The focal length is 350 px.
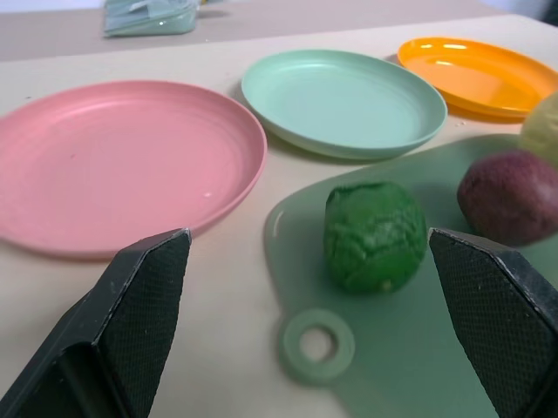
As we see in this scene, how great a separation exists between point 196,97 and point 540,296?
0.964ft

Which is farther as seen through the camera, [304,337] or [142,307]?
[304,337]

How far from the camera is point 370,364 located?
0.525ft

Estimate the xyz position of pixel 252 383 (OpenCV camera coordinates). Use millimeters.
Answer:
(-11, 77, 152)

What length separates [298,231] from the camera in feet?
0.713

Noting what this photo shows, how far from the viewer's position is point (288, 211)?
23.0 cm

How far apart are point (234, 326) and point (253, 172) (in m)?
0.109

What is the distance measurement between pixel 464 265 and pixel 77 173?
0.246 meters

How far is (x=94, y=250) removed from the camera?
0.182 m

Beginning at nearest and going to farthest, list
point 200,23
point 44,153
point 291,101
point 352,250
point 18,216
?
point 352,250 → point 18,216 → point 44,153 → point 291,101 → point 200,23

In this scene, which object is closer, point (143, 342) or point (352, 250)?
point (143, 342)

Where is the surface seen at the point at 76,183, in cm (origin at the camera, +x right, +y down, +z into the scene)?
(-13.7, -1.8, 23.4)

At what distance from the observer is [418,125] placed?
323 mm

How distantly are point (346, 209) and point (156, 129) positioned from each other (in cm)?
18.8

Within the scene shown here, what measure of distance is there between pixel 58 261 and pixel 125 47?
329mm

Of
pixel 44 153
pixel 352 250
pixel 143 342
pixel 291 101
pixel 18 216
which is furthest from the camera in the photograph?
pixel 291 101

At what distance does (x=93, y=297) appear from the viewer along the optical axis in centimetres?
6.5

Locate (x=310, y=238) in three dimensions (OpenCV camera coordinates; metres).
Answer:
(0.020, 0.018, 0.214)

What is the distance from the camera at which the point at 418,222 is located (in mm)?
168

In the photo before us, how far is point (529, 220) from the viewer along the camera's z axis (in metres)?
0.187

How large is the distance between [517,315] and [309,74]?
1.164 ft

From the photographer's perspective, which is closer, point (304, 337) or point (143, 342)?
point (143, 342)

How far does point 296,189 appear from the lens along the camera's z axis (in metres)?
0.250
